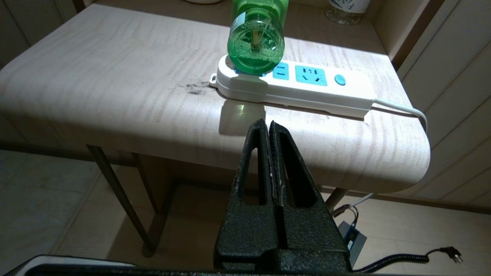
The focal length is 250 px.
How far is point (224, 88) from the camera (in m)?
0.28
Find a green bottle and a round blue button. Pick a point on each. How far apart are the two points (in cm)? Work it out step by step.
Green bottle: at (256, 41), depth ≈ 18.3 cm
Round blue button: at (340, 79), depth ≈ 27.8 cm
Difference in the image plane ≈ 9.9 cm
Depth difference = 27.8 - 18.3 = 9.5 cm
Total distance = √(difference in the image plane² + depth difference²) = √(9.9² + 9.5²) = 13.7 cm
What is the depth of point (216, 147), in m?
0.28
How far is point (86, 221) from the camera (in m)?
1.13
